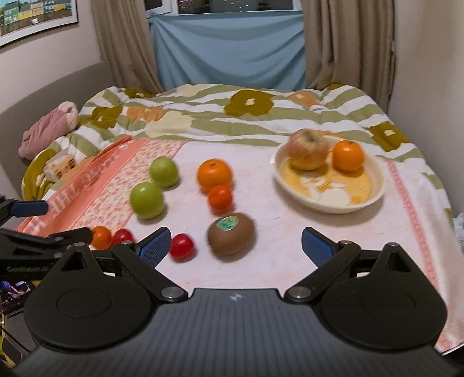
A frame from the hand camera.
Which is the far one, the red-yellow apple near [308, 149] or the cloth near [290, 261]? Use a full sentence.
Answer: As for the red-yellow apple near [308, 149] and the cloth near [290, 261], the farther away is the red-yellow apple.
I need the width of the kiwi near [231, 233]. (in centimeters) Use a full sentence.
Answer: The real-world width of the kiwi near [231, 233] is close to 5.8 cm.
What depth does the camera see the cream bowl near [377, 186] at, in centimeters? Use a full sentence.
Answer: Looking through the camera, the cream bowl near [377, 186] is about 29.8 cm away.
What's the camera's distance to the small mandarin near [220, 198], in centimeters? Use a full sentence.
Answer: The estimated depth of the small mandarin near [220, 198] from the camera is 29.7 cm.
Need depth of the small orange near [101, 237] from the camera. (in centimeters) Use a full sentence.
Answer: The small orange near [101, 237] is at a depth of 25.3 cm.
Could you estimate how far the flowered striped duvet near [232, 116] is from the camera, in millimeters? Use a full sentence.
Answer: The flowered striped duvet near [232, 116] is at a depth of 997 mm.
